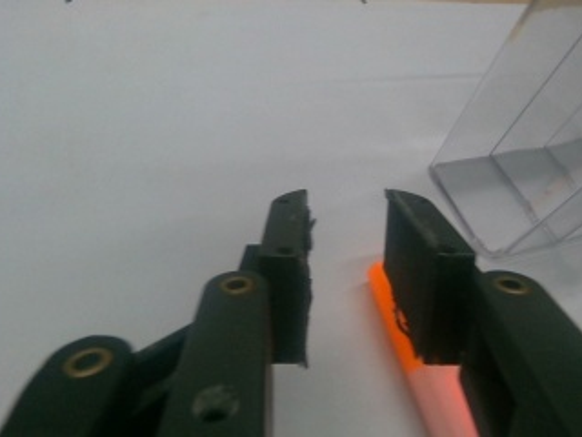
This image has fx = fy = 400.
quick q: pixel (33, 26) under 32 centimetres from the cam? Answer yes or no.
Yes.
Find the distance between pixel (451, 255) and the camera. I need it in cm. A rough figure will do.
8 centimetres.
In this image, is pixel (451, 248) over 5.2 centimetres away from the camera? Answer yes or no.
Yes.
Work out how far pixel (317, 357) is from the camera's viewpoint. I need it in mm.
138 millimetres.
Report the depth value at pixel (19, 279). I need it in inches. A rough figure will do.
6 inches.
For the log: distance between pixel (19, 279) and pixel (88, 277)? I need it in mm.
22 millimetres.
